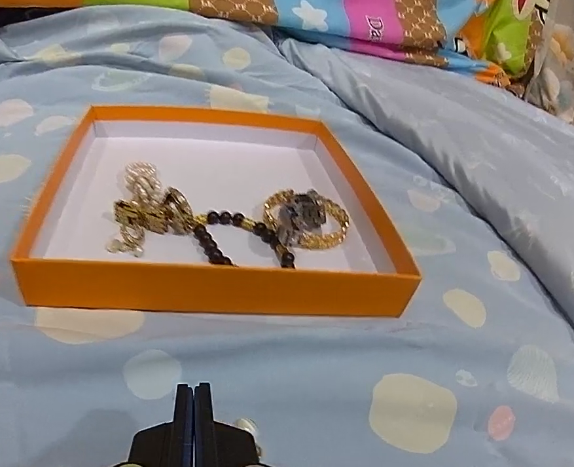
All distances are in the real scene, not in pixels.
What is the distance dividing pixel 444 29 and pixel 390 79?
313 mm

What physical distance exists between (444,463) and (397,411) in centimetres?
3.5

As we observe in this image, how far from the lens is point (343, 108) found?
0.48 m

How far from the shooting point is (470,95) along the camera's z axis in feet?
2.21

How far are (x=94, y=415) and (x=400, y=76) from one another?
0.63 meters

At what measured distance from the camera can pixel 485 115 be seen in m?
0.57

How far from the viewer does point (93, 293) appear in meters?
0.17

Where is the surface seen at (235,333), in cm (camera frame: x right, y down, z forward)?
(-2.3, 4.6, 17.9)

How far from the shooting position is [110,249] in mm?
211

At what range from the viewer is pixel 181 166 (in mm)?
300

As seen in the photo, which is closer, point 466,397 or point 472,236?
point 466,397

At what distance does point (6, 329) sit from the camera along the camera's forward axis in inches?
5.93

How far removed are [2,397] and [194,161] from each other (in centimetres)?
22.6

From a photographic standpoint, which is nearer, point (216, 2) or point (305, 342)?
point (305, 342)

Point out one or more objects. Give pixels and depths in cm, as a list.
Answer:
- folded pale quilt (520, 160): 44.2 cm
- orange box (213, 291): 18.3 cm
- watch (180, 209): 23.3 cm

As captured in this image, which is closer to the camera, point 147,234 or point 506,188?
point 147,234

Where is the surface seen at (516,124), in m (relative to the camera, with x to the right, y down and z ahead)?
(0.412, -0.201, 0.612)

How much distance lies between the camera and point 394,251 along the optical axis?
235 mm
